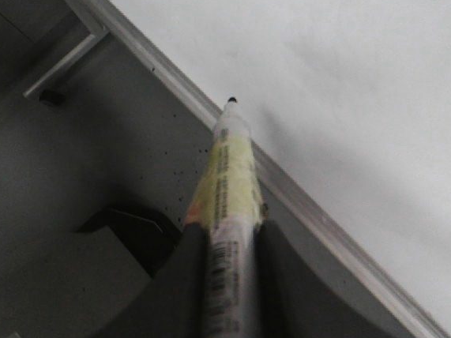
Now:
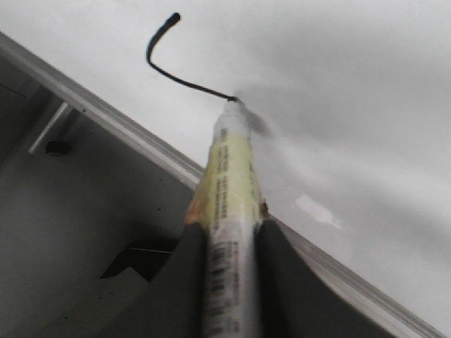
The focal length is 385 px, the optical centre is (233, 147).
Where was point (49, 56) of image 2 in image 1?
[134, 16]
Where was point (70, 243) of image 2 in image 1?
[47, 193]
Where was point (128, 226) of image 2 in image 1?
[108, 187]
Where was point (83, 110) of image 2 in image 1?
[153, 70]
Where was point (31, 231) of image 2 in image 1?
[9, 174]
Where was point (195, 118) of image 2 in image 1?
[262, 96]
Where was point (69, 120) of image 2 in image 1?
[69, 72]
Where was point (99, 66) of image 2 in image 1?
[184, 36]
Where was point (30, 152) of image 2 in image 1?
[24, 95]
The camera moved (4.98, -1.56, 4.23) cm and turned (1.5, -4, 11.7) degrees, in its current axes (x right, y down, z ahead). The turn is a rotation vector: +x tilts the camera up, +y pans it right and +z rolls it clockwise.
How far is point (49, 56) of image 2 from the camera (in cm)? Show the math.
Match in image 1: (134, 16)
Lens distortion: small
Corrected for the turn = (134, 16) rotated by (-1.5, 4, -11.7) degrees = (140, 49)
Parallax in x = 140 − 49 = 91 px
Pixels from centre = 140 − 233 = -93 px
Depth = (focal length × move right − pixels from centre × move ahead) ÷ parallax = (385 × 4.98 − (-93) × 4.23) ÷ 91 = (1917.3 − (-393.39)) ÷ 91 = 2310.69 ÷ 91 = 25.4 cm
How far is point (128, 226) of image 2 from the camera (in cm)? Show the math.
Match in image 1: (108, 187)
Lens distortion: small
Corrected for the turn = (108, 187) rotated by (-1.5, 4, -11.7) degrees = (148, 218)
Parallax in x = 148 − 128 = 20 px
Pixels from centre = 148 − 233 = -85 px
Depth = (focal length × move right − pixels from centre × move ahead) ÷ parallax = (385 × 4.98 − (-85) × 4.23) ÷ 20 = (1917.3 − (-359.55)) ÷ 20 = 2276.85 ÷ 20 = 113.8 cm
